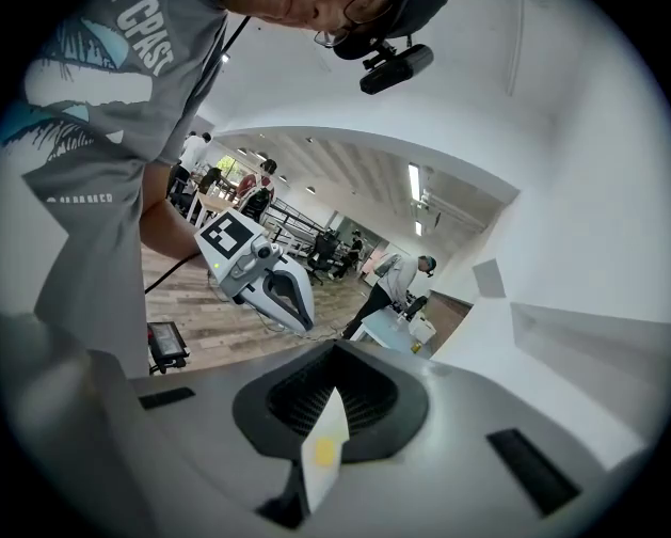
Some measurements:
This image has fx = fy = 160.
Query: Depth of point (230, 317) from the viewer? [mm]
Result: 1356 millimeters
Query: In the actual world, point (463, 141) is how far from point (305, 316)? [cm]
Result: 126.7 centimeters
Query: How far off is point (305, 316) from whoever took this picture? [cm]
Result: 21.7 centimeters
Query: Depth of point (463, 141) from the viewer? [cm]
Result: 67.5 centimeters
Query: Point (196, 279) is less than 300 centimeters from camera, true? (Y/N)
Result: Y
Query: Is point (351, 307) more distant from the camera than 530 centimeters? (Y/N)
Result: N
